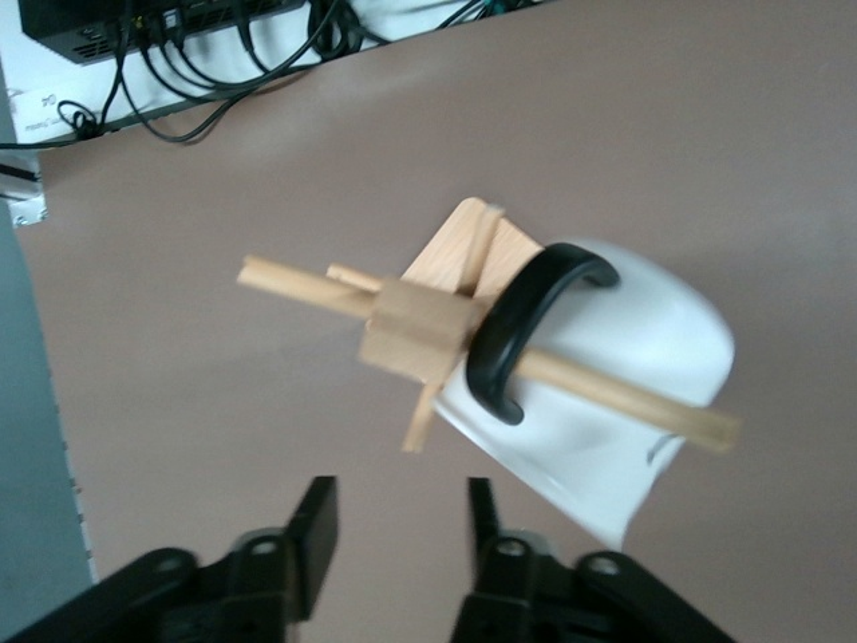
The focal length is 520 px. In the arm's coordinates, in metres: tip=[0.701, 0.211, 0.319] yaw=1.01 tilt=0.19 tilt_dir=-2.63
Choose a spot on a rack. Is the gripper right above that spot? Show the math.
Rack: pixel (417, 328)
Going straight down, the gripper lands at: (480, 394)
Offset right in the image ~ 0.012 m, after correcting for the viewing angle (in raw pixels, the point is left of the landing spot)
Offset up in the image ~ 0.062 m
Image right, in the arm's axes = (cos(yaw), sin(yaw)) = (cos(1.01), sin(1.01)) = (0.532, 0.847)
Image up, in the arm's axes = (-sin(yaw), cos(yaw)) = (-0.847, 0.532)
Move = offset right * image right + offset up * image up = 0.012 * (0.532, 0.847) + 0.062 * (-0.847, 0.532) = (-0.046, 0.043) m
Goal = tip + move = (0.701, 0.211) + (-0.046, 0.043) = (0.655, 0.254) m
Length of the move = sqrt((-0.046)**2 + 0.043**2) = 0.063 m
Lined up (within 0.02 m)? 0.063 >= 0.02, so no
